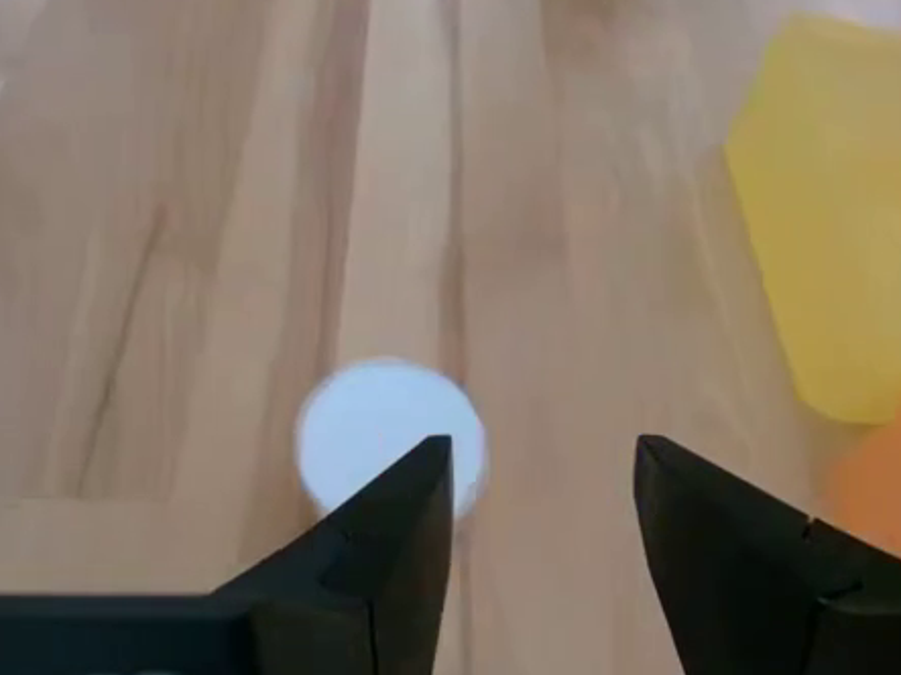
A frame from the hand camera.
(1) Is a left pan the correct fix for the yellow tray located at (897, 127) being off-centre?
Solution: no
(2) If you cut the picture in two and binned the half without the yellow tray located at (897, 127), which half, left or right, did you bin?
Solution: left
